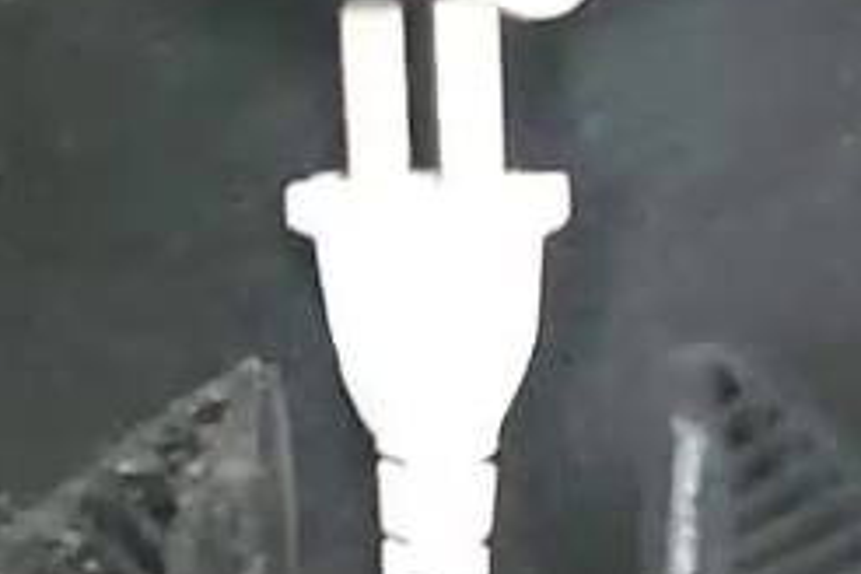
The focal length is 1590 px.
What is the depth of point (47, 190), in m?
0.138
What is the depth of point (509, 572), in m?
0.146
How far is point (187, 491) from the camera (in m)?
0.111
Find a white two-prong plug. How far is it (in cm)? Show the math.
Position in the image: (432, 257)
Edge pixels: (322, 286), (537, 332)
Apparent span = √((537 − 322)² + (332 − 286)²) = 220 px
True span ≈ 1.9 cm
Depth = focal length × true span / apparent span = 1590 × 1.9 / 220 = 13.7 cm
